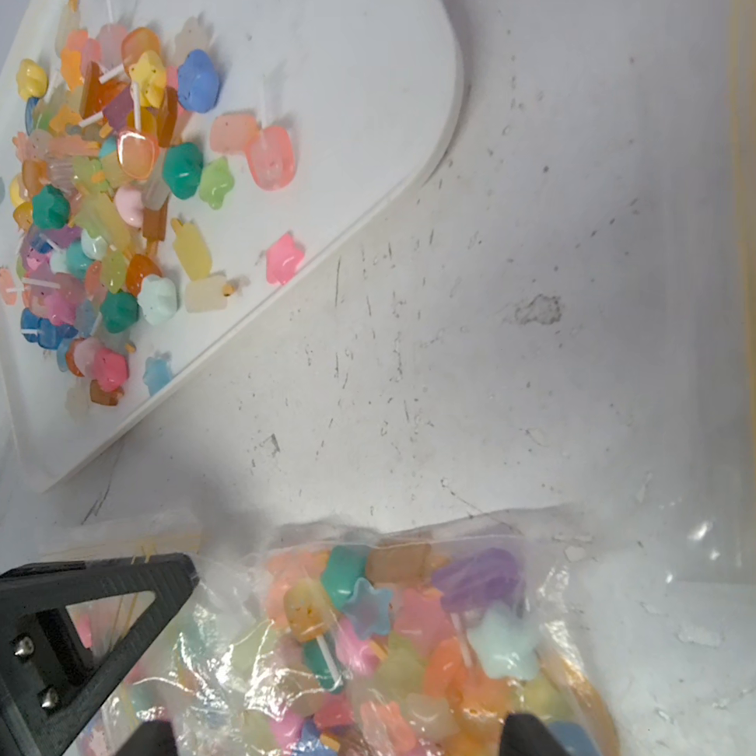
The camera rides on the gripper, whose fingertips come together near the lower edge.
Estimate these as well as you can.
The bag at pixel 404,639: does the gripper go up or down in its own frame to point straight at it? down
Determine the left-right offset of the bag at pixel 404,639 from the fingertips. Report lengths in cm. 2.5 right
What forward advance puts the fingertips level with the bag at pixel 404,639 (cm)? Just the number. 8.0
